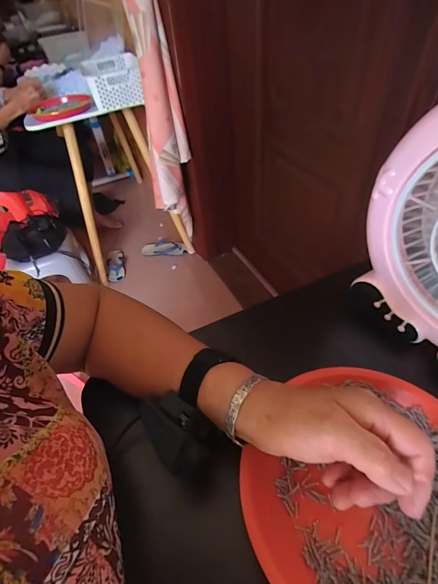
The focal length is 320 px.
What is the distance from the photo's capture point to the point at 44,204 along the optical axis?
1695 mm

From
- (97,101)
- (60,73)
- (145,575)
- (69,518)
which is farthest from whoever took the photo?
(60,73)

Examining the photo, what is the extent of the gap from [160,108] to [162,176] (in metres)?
0.225

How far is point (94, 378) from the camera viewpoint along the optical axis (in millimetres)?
347

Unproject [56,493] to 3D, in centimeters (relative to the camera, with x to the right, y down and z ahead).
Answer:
(-10.0, 12.4, 19.7)

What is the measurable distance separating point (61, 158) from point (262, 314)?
1.365m

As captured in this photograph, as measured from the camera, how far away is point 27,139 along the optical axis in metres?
1.369

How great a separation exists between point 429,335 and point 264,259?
161.3 cm

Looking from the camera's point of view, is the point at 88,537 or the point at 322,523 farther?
the point at 322,523

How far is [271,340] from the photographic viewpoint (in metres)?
0.509

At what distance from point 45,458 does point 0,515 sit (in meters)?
0.038

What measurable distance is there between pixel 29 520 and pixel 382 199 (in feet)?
1.238

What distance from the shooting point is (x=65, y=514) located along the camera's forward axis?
0.639ft

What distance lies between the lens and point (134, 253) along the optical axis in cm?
172.1

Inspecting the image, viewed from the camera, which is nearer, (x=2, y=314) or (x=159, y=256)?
(x=2, y=314)

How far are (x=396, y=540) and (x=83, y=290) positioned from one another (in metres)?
0.344

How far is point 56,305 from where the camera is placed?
0.942 feet

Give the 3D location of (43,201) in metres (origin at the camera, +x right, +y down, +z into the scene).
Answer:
(-0.936, -0.484, 1.687)

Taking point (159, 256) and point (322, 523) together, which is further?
point (159, 256)

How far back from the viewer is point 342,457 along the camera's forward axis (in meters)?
0.196

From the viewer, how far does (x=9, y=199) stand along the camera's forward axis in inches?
53.34

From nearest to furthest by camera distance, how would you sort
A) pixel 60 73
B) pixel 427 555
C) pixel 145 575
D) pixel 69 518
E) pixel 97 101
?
pixel 69 518 → pixel 427 555 → pixel 145 575 → pixel 97 101 → pixel 60 73

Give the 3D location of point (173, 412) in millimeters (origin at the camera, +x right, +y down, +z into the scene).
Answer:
(-35, 94, 252)
